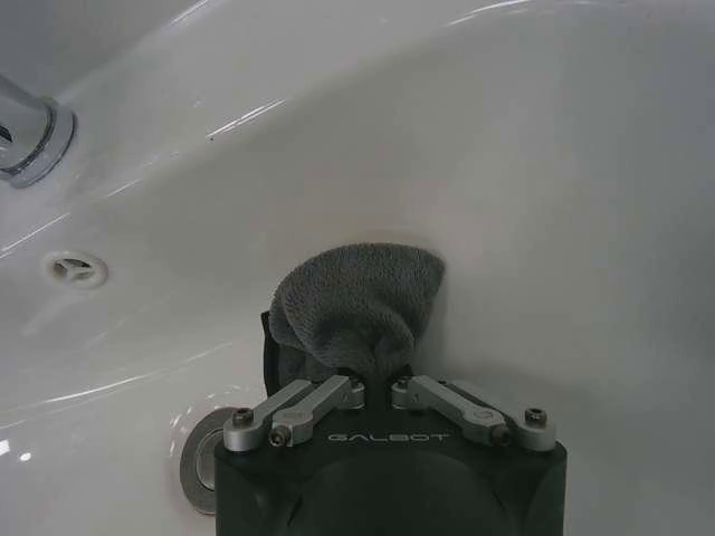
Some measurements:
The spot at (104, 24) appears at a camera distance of 21.1 cm.
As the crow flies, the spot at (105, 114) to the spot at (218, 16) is 6.9 cm.
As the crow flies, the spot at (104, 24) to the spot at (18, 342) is 18.5 cm.
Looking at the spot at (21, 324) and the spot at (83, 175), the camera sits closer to the spot at (83, 175).
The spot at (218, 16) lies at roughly 19.1 cm from the camera.
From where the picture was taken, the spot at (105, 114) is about 19.9 cm away.
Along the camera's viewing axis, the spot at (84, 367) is 27.5 cm out.
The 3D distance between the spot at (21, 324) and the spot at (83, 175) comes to 11.0 cm.
